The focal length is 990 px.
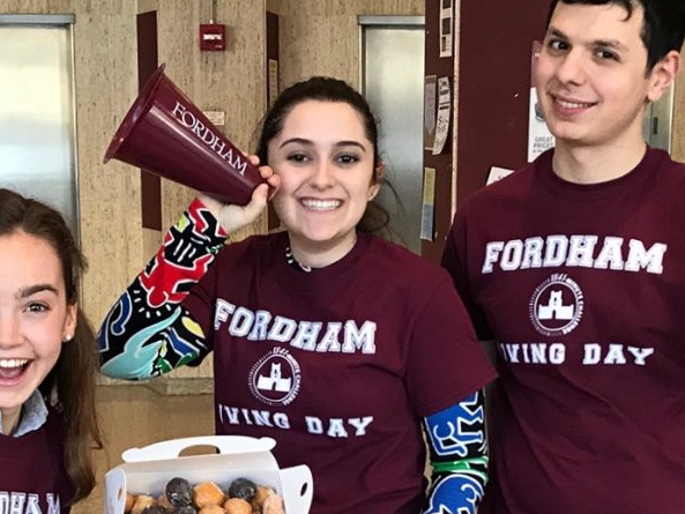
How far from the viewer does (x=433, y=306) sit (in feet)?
5.21

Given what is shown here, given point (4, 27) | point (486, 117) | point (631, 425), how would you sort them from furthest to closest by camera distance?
point (4, 27) > point (486, 117) > point (631, 425)

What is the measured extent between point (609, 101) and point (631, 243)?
216 millimetres

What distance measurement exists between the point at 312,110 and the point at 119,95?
4328 mm

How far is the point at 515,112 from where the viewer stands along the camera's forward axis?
138 inches

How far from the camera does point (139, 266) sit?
19.3ft

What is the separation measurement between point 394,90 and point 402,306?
4.70 meters

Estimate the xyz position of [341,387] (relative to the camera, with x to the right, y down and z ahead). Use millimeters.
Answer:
(-2, 206, 1567)

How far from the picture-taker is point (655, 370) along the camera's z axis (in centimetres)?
154

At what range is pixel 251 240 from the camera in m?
1.79

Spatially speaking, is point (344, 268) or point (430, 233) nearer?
point (344, 268)

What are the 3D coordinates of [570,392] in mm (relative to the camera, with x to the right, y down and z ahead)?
(350, 209, 1561)

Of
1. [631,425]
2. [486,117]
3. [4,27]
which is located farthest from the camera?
[4,27]

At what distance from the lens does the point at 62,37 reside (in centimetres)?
574

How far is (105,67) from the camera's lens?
5.70 meters

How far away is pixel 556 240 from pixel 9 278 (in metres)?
0.84

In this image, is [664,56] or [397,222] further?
[397,222]

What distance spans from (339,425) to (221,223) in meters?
0.40

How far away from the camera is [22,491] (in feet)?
4.98

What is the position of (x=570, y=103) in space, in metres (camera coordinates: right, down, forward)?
(0.34, -0.23, 1.53)

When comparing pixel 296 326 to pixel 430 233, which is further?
pixel 430 233

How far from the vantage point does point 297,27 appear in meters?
5.96

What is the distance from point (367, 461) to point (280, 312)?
28 cm
